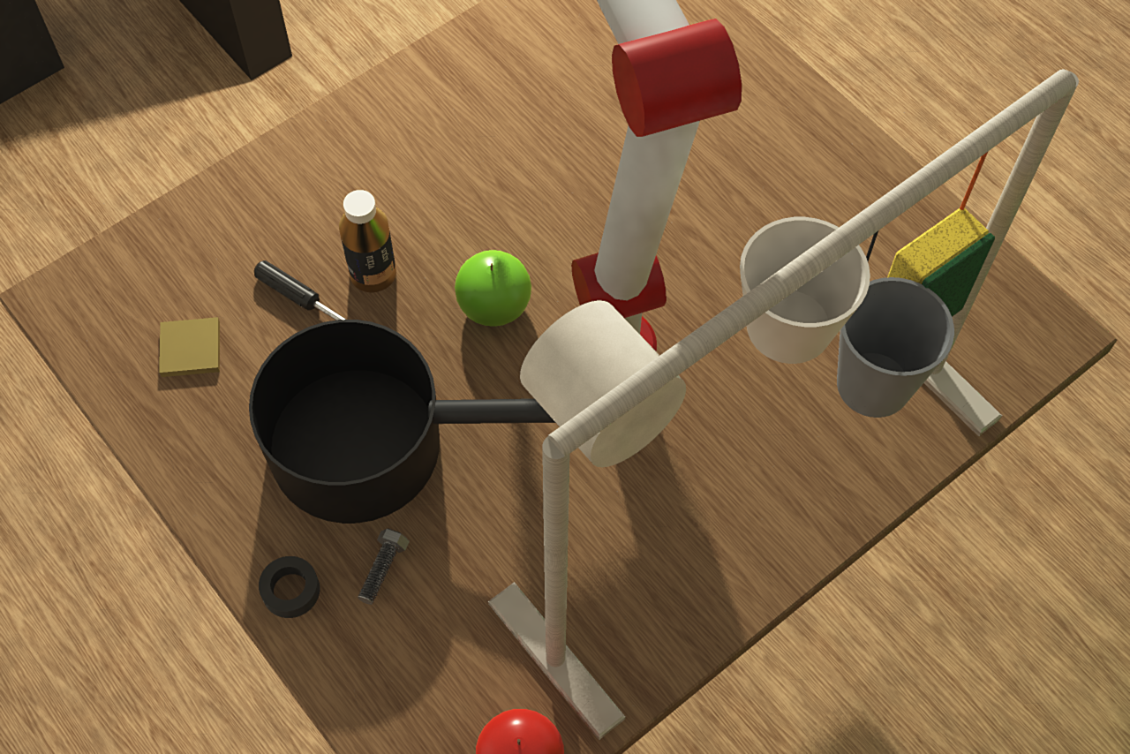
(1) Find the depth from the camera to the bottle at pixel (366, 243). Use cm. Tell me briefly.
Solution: Somewhere near 147 cm.
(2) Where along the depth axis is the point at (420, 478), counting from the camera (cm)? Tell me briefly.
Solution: 143 cm, roughly.
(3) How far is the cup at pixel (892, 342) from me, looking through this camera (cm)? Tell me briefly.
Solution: Close to 121 cm.
